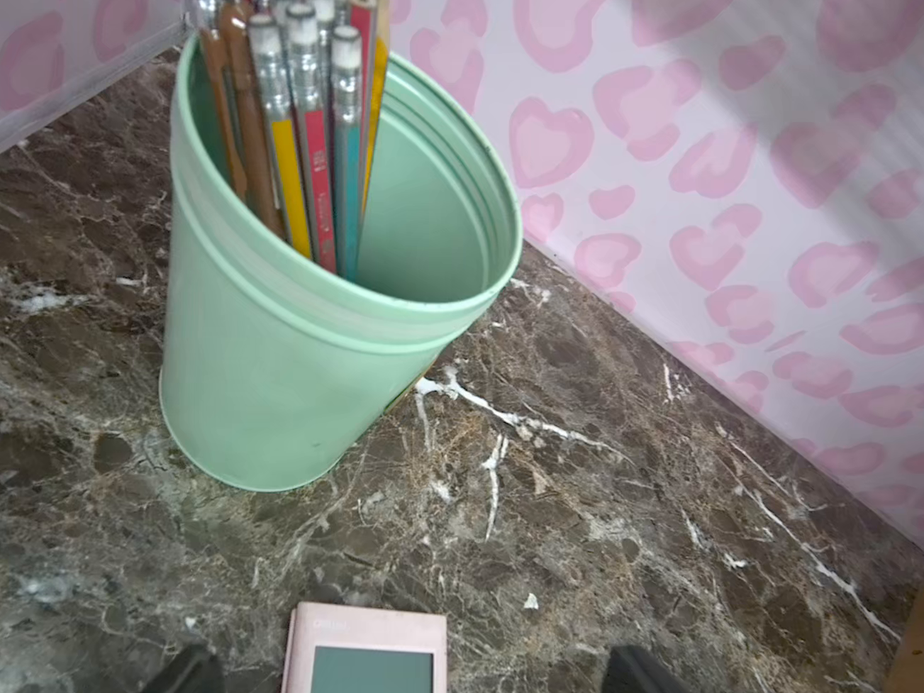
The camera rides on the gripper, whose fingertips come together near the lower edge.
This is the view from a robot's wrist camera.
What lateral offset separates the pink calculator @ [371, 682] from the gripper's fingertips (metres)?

left by 0.019 metres

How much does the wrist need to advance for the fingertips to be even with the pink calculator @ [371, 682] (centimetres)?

7.4 centimetres

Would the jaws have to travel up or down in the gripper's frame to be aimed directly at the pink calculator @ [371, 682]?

down

